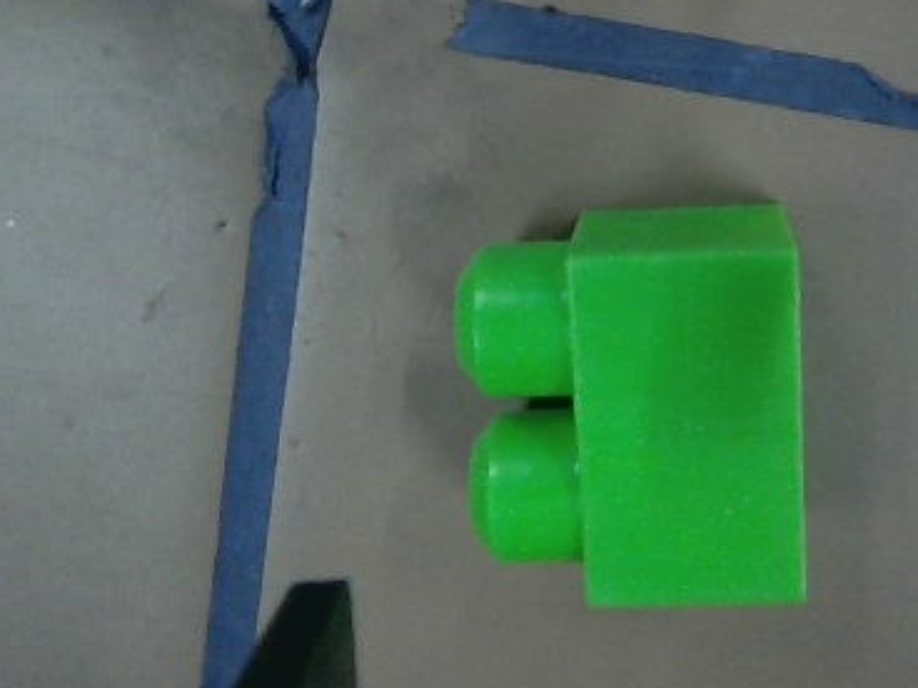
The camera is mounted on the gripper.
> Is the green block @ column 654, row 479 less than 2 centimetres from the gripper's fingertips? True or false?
False.
